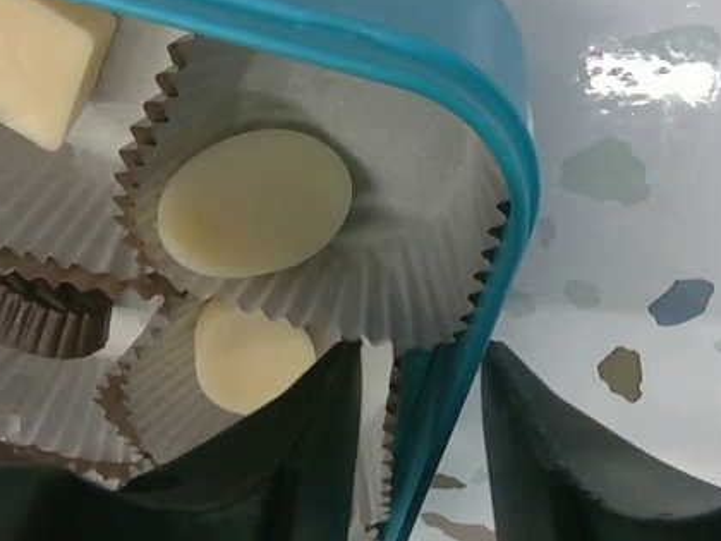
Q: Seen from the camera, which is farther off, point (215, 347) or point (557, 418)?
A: point (215, 347)
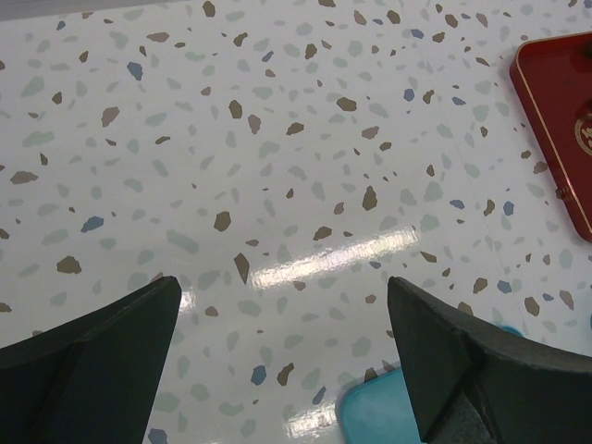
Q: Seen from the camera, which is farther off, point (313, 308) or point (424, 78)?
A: point (424, 78)
